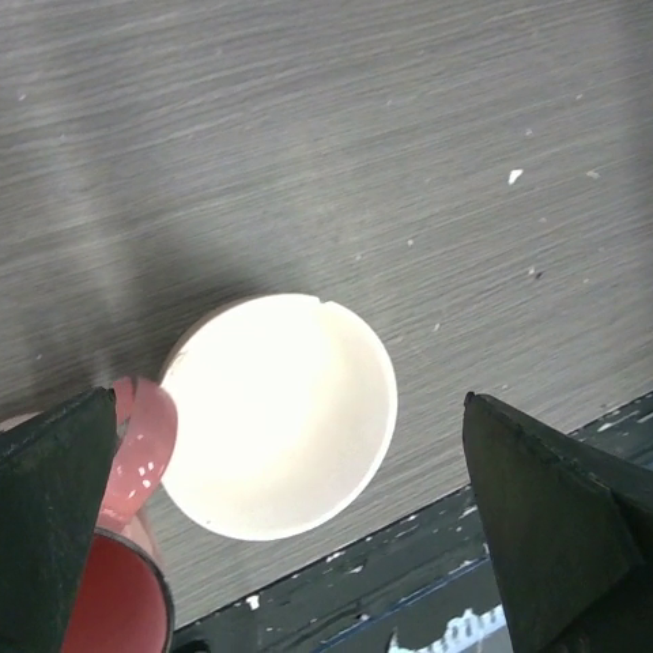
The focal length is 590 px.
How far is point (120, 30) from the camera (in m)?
0.26
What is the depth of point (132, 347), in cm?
29.5
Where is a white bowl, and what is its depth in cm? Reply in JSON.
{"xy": [279, 384], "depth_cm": 31.7}
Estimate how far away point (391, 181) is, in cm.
33.0
